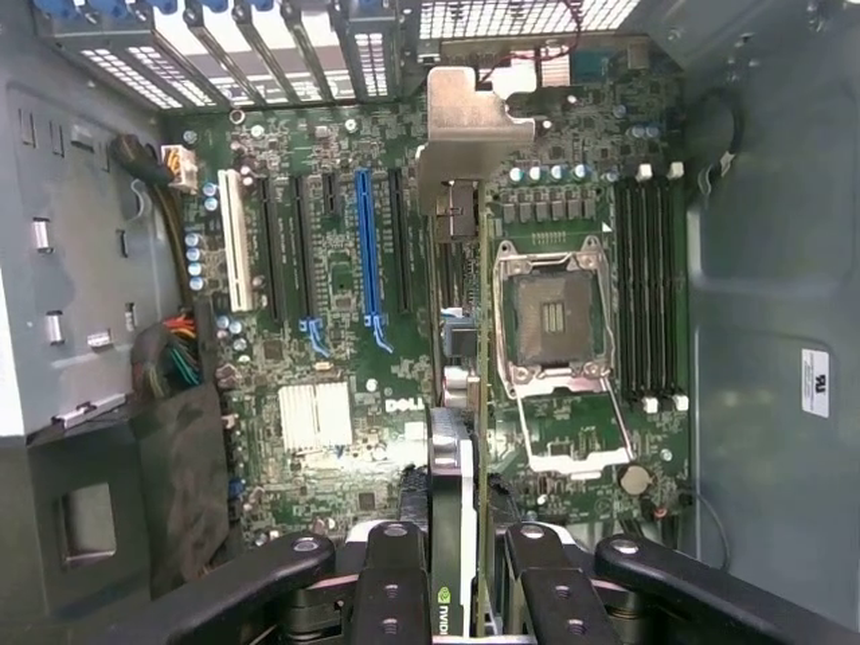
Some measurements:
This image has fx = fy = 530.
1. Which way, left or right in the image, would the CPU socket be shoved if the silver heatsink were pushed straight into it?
Right.
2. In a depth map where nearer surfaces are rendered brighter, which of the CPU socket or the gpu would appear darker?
The CPU socket.
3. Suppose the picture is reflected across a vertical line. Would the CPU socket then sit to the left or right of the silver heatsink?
Left.
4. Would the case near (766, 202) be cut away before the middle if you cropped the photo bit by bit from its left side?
No.
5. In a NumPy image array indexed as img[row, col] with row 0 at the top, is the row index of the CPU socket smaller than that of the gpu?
Yes.
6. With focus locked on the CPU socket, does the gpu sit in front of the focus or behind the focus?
In front of the focus.
